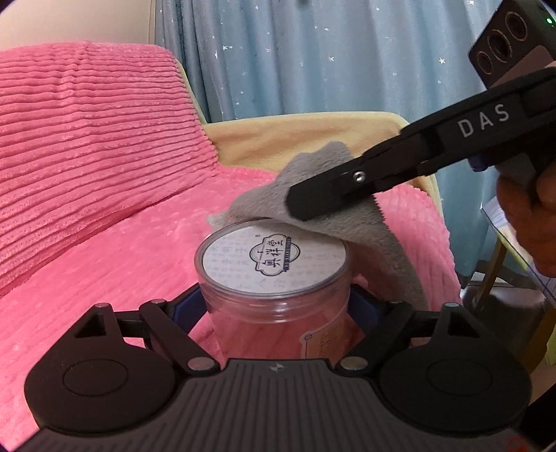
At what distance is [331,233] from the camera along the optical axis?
12.3 cm

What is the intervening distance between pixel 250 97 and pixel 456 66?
27.05 inches

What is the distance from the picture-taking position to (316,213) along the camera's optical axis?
120 millimetres

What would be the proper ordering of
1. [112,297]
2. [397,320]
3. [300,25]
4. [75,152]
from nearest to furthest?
[397,320] → [112,297] → [75,152] → [300,25]

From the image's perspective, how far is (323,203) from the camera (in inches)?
4.60

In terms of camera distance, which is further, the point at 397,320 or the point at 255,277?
the point at 255,277

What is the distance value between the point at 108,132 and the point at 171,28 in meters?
0.555

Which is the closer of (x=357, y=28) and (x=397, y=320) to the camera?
(x=397, y=320)

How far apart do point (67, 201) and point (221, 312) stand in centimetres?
38.7

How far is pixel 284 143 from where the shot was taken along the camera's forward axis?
62.7cm

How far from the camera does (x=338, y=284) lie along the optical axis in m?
0.105

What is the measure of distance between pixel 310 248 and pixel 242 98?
836 millimetres

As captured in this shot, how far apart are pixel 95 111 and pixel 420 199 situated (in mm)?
668

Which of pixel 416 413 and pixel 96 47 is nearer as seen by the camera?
pixel 416 413

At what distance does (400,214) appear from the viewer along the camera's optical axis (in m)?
0.377

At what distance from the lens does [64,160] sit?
310 millimetres

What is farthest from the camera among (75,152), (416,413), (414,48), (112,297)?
(414,48)

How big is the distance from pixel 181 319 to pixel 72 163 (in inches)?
15.95

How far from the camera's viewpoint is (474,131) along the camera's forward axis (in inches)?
2.42

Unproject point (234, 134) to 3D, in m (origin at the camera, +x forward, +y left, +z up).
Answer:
(0.667, 0.124, 0.251)

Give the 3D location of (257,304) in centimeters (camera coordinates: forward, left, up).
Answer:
(9.6, 0.8, -3.0)

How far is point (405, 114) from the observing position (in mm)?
613

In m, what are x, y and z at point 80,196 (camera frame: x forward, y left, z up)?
(0.334, 0.332, 0.050)
